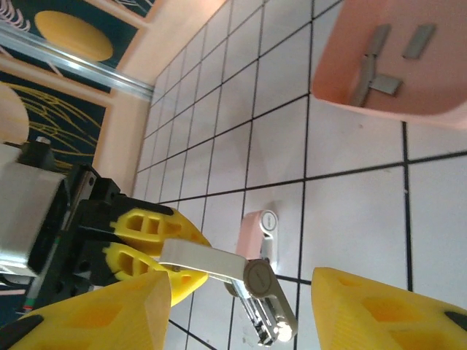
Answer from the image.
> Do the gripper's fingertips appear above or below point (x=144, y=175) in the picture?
Below
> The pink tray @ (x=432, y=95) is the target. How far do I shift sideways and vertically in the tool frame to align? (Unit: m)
Right by 0.145 meters and up by 0.033 meters
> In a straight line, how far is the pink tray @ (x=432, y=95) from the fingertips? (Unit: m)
About 0.211 meters
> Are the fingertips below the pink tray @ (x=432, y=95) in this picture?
Yes
